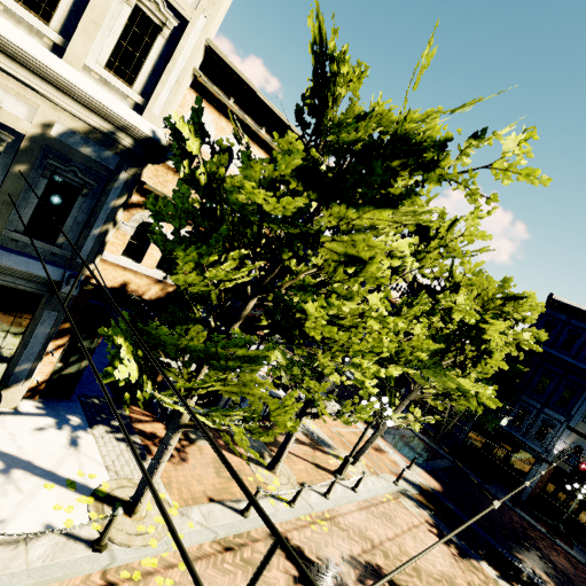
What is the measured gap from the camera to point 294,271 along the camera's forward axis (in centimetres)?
865

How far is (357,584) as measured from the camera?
9590 millimetres

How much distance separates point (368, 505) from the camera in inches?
546

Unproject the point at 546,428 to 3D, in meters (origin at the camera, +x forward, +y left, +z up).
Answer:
(26.93, -18.53, -9.93)

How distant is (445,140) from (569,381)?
2946cm

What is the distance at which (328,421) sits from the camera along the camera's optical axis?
1985 cm

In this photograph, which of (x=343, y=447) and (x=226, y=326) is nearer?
(x=226, y=326)

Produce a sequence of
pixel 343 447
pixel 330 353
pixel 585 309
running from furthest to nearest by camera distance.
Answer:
pixel 585 309 → pixel 343 447 → pixel 330 353

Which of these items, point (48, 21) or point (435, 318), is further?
point (435, 318)

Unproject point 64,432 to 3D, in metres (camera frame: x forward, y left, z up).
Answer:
(8.88, 5.63, -3.45)

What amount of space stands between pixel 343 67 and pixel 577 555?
93.8ft

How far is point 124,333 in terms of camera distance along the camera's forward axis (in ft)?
24.2

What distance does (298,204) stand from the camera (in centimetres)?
440

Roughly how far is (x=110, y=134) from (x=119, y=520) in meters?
8.01

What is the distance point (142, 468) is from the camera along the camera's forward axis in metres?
1.96

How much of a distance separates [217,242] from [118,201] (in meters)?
4.60

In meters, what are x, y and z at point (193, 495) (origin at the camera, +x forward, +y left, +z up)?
(9.24, 2.56, -5.20)

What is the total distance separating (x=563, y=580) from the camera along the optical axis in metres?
17.0

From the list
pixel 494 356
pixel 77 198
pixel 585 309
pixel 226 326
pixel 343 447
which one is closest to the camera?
pixel 226 326

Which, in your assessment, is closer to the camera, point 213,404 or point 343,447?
point 213,404

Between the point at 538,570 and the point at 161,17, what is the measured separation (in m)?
24.6

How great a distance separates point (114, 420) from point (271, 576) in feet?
19.0

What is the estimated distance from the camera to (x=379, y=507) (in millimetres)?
14141
